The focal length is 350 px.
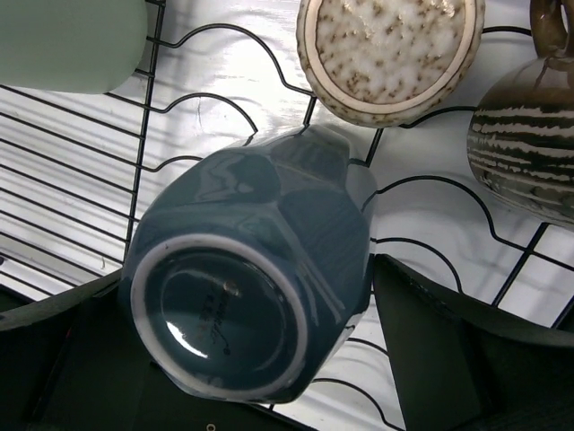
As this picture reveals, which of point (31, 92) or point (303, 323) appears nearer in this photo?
point (303, 323)

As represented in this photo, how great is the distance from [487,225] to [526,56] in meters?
0.084

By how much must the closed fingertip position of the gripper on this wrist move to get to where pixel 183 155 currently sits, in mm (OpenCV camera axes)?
(-55, -55, 60)

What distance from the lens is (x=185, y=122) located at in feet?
0.715

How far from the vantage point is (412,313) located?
0.104 m

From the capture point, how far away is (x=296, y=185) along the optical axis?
0.301ft

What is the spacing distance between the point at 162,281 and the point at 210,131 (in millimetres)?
152

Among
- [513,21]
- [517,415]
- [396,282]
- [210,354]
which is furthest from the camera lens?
[513,21]

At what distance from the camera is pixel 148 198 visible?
0.765 ft

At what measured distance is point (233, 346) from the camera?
83 mm

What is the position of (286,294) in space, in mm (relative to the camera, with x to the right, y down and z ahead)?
(0, 16, 76)

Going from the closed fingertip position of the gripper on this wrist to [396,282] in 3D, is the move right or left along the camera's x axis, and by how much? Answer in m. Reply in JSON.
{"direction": "right", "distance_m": 0.044}

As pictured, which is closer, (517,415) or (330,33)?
(517,415)

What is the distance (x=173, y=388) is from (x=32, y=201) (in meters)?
0.166

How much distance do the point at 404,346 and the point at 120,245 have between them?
0.202 metres

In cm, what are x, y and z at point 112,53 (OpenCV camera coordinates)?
(-8.5, -8.1, 17.1)

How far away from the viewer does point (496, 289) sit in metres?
0.194

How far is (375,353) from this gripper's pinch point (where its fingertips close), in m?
0.119

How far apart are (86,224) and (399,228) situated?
0.680ft

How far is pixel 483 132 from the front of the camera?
139 mm

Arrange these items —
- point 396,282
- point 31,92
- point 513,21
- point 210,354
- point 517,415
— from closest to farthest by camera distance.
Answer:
point 517,415
point 210,354
point 396,282
point 513,21
point 31,92

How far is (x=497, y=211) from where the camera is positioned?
180 millimetres

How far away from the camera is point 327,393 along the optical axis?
9.56 inches

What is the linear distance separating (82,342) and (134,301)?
0.054 feet

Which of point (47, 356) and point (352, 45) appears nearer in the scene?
point (47, 356)

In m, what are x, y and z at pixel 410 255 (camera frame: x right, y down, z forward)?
(0.070, 0.021, 0.197)

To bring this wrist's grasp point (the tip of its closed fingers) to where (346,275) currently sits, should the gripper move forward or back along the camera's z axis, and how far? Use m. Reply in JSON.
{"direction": "back", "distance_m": 0.059}
